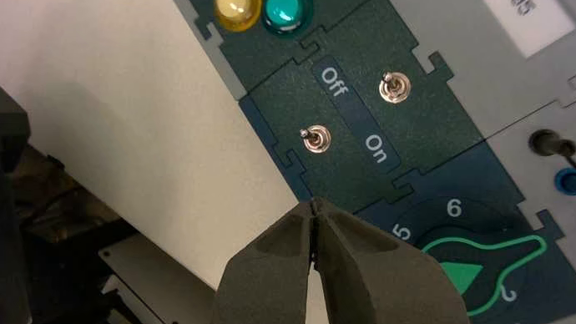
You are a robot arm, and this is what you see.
Prompt: In this picture, how far from the camera is the green knob located at [473, 262]? (in millimetres)
Response: Approximately 179 millimeters

Prompt: Any idea how wide the bottom switch located at [315, 139] is? (in millimetres)
Response: Approximately 17 millimeters

